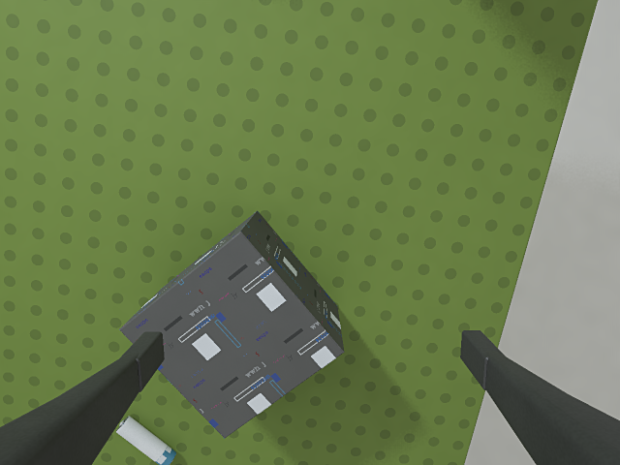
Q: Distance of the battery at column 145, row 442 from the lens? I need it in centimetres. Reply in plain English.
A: The battery at column 145, row 442 is at a depth of 33.1 cm.
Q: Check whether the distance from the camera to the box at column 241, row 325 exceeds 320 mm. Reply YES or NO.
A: NO
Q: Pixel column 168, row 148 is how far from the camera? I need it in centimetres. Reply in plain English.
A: From where the picture was taken, pixel column 168, row 148 is about 29.4 cm away.
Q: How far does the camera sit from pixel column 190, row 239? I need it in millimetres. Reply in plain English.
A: Looking through the camera, pixel column 190, row 239 is about 309 mm away.
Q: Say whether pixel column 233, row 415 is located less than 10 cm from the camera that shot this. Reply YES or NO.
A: NO
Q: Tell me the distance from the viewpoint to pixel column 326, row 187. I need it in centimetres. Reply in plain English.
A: The camera sees pixel column 326, row 187 at a depth of 29.9 cm.
